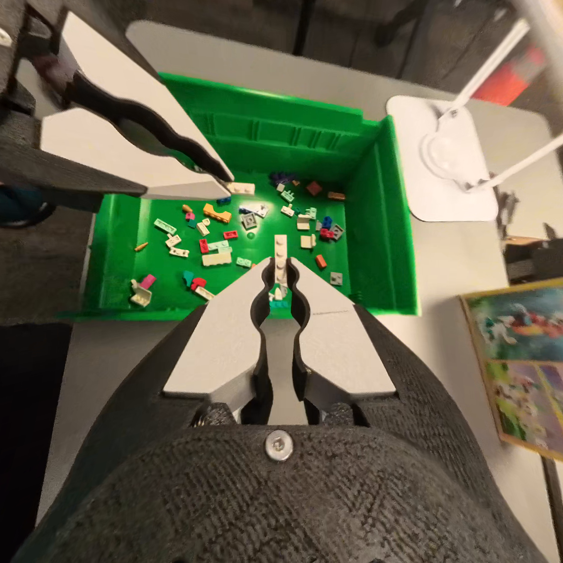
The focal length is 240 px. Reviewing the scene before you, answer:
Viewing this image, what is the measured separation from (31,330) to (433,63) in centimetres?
220.0

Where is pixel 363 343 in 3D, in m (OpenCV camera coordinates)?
(0.027, 0.021, 0.079)

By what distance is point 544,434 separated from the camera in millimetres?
264

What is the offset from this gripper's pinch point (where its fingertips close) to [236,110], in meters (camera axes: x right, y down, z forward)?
(-0.044, -0.158, 0.084)

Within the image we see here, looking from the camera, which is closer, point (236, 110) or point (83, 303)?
point (83, 303)

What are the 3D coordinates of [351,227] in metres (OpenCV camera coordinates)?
(0.093, -0.072, 0.315)

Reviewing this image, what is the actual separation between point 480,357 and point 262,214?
0.35m

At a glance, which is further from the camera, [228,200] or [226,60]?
[226,60]

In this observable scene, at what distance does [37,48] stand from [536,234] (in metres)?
0.61

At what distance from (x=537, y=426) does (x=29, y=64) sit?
0.66m

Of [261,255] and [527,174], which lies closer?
[261,255]

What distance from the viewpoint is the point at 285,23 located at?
4.228 ft

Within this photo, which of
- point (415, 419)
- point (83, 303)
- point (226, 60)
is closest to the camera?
point (415, 419)

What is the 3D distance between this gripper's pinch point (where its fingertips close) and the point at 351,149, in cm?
21.5

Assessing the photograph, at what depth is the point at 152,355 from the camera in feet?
0.25

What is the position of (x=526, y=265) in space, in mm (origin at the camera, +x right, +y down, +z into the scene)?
(424, -28, 409)

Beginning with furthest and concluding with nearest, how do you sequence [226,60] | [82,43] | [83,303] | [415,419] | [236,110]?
[226,60]
[236,110]
[83,303]
[82,43]
[415,419]

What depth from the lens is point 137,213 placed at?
10.72 inches

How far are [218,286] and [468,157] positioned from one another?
461 mm

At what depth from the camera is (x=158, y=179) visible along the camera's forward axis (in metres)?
0.13

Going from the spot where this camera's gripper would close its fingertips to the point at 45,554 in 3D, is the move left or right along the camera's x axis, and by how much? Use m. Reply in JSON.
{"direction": "left", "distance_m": 0.039}

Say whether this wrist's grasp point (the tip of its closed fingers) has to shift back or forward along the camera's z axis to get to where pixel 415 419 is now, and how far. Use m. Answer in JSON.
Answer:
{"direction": "back", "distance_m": 0.095}

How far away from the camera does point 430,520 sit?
40 mm

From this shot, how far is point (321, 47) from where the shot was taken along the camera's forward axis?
1295mm

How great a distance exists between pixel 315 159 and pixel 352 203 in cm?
7.4

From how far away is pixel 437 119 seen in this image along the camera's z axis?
0.41 m

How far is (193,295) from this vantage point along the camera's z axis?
0.886 ft
